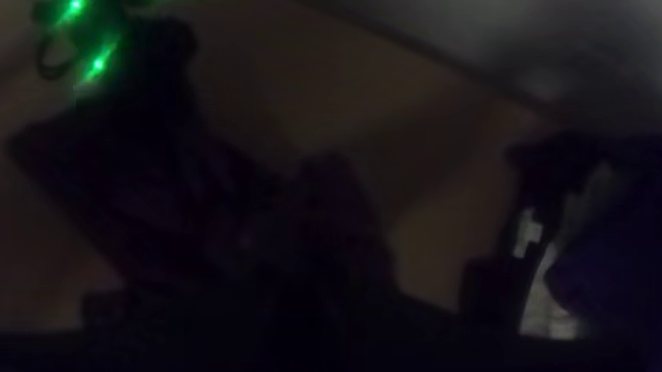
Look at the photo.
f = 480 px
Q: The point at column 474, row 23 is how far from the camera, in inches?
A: The camera is 26.3 inches from the point at column 474, row 23.
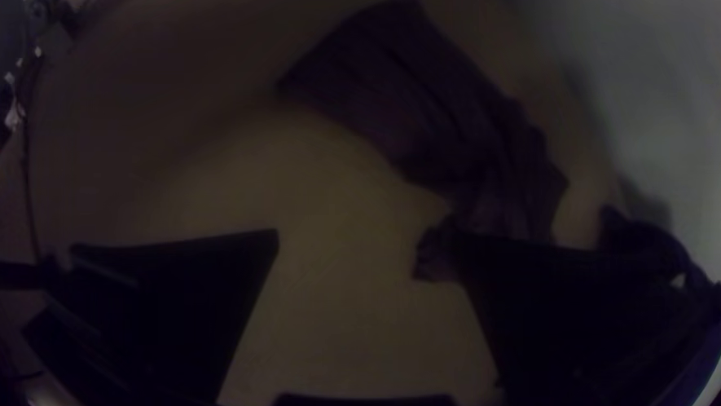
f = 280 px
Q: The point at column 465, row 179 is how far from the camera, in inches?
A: The camera is 9.9 inches from the point at column 465, row 179.
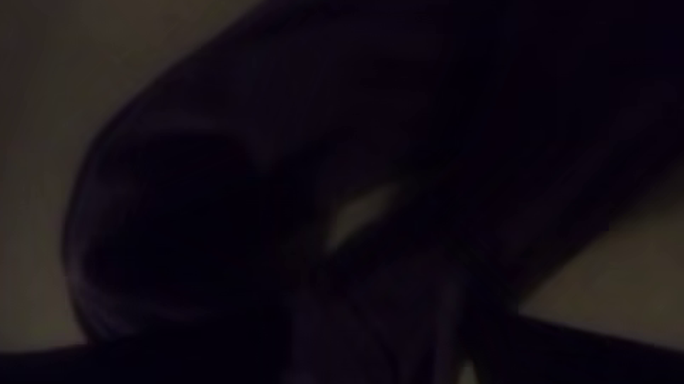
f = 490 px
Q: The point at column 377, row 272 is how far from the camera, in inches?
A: The camera is 4.2 inches from the point at column 377, row 272.
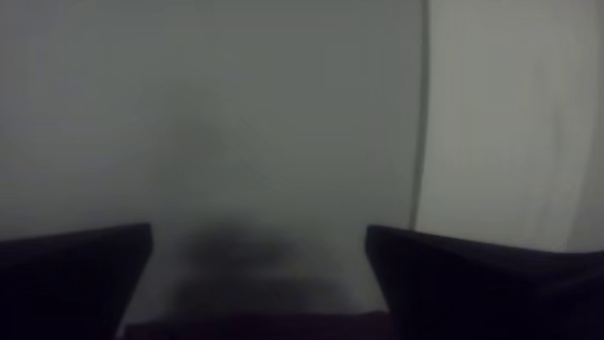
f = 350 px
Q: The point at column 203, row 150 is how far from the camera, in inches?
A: The camera is 21.1 inches from the point at column 203, row 150.
